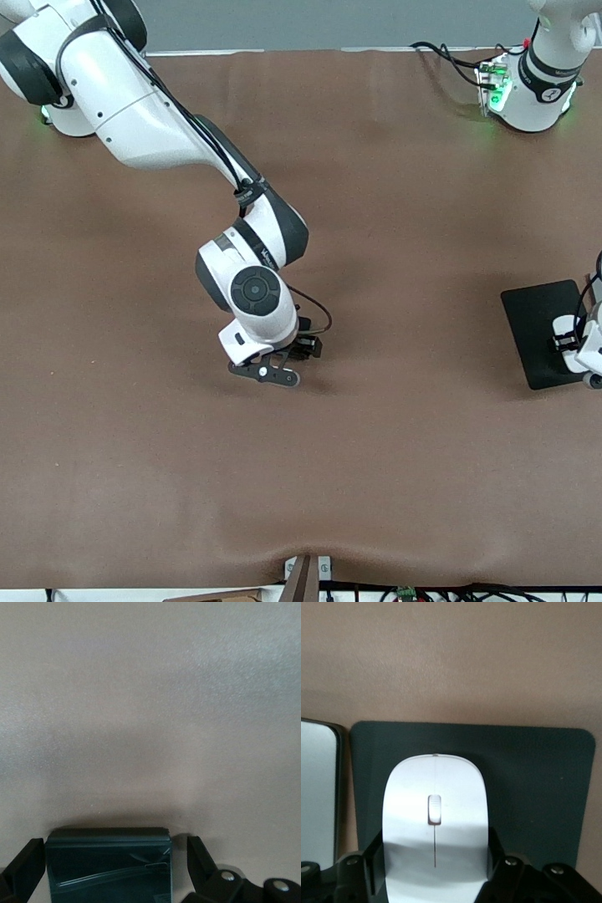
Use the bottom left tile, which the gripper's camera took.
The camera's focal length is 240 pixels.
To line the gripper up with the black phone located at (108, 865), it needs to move 0.2 cm to the left.
